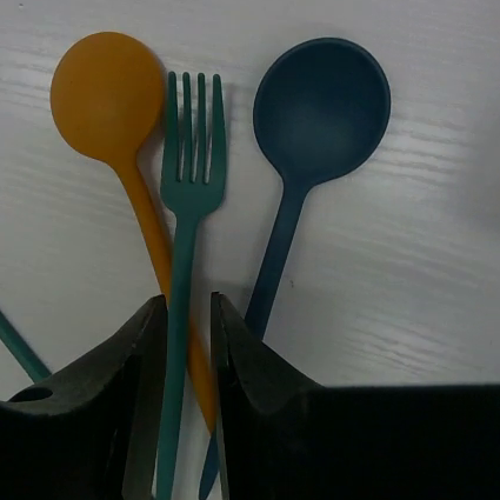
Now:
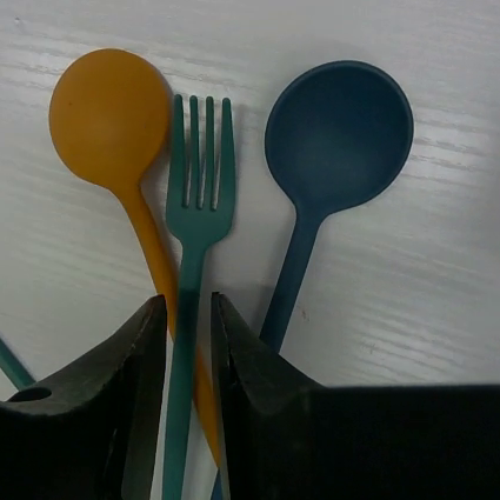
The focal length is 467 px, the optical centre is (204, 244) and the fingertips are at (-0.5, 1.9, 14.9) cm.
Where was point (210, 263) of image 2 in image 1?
[202, 235]
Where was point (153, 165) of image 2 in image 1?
[148, 140]
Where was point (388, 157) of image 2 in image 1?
[367, 129]
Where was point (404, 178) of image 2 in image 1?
[383, 151]
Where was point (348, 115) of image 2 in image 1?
[330, 89]
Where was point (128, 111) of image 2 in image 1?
[125, 89]
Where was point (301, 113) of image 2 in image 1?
[286, 89]
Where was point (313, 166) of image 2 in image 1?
[298, 139]
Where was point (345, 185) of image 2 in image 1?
[328, 158]
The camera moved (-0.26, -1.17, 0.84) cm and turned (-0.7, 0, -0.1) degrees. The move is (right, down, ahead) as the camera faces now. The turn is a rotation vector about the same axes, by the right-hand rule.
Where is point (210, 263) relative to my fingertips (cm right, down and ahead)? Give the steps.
Same point in image 1: (202, 235)
Lens distortion: small
With the camera's turn undone = (202, 235) rotated by (0.7, 0, 0.1) degrees = (202, 229)
Shift in y = 229 - 263 = -34 px
Pixels from centre = 229 - 244 = -15 px
Depth = (focal length * move down - pixels from centre * move ahead) / shift = (467 * (-1.17) - (-15) * 0.84) / (-34) = (-546.39 - (-12.6)) / (-34) = -533.79 / (-34) = 15.7 cm
Right of the camera = (x - centre x) * depth / focal length = (210 - 204) * 15.7 / 467 = 0.2 cm
Down from the camera = (y - centre y) * depth / focal length = (263 - 244) * 15.7 / 467 = 0.6 cm
From the fingertips = (right, down, depth) - fingertips = (0.2, 0.6, 15.7) - (-0.5, 1.9, 14.9) = (0.7, -1.3, 0.8) cm
Would the fingertips close on that exact spot? maybe
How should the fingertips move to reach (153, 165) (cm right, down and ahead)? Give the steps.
Same point in image 1: (148, 140)
Lens distortion: small
With the camera's turn undone = (148, 140) rotated by (0.7, 0, 0.1) degrees = (148, 134)
Shift in y = 134 - 165 = -31 px
Pixels from centre = 134 - 244 = -110 px
Depth = (focal length * move down - pixels from centre * move ahead) / shift = (467 * (-1.17) - (-110) * 0.84) / (-31) = (-546.39 - (-92.4)) / (-31) = -453.99 / (-31) = 14.6 cm
Right of the camera = (x - centre x) * depth / focal length = (153 - 204) * 14.6 / 467 = -1.6 cm
Down from the camera = (y - centre y) * depth / focal length = (165 - 244) * 14.6 / 467 = -2.5 cm
From the fingertips = (right, down, depth) - fingertips = (-1.6, -2.5, 14.6) - (-0.5, 1.9, 14.9) = (-1.1, -4.4, -0.3) cm
Would the fingertips close on that exact spot? no
